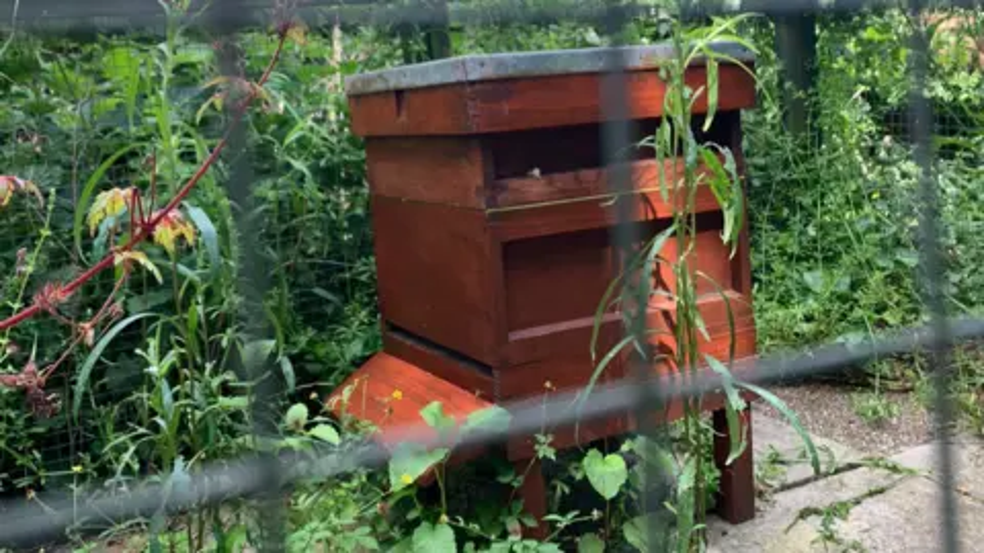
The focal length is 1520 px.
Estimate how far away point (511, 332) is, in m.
2.29
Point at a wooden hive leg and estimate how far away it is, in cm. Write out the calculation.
Pixel: (734, 472)
Endpoints: (724, 410), (739, 523)
Span in the image = √((739 - 724)² + (523 - 410)²) = 114 px
True span ≈ 19.1 cm
Depth = focal length × true span / span in the image = 1520 × 19.1 / 114 = 254.7 cm
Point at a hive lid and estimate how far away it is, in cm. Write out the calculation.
Pixel: (521, 66)
Endpoints: (345, 82), (747, 50)
Span in the image = √((747 - 345)² + (82 - 50)²) = 403 px
True span ≈ 59.7 cm
Depth = focal length × true span / span in the image = 1520 × 59.7 / 403 = 225.2 cm
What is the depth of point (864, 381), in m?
3.39
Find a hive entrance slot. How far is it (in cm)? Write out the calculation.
Pixel: (437, 349)
Endpoints: (386, 326), (490, 371)
Span in the image = √((490 - 386)² + (371 - 326)²) = 113 px
True span ≈ 19.5 cm
Depth = focal length × true span / span in the image = 1520 × 19.5 / 113 = 262.3 cm
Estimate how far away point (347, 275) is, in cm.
310.6
